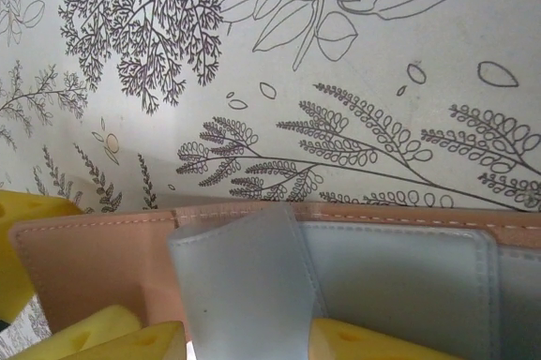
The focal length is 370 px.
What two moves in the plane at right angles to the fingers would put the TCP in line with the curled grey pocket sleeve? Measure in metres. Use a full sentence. To center the curled grey pocket sleeve on the tool axis, the gripper moves 0.002 metres left and 0.012 metres up.
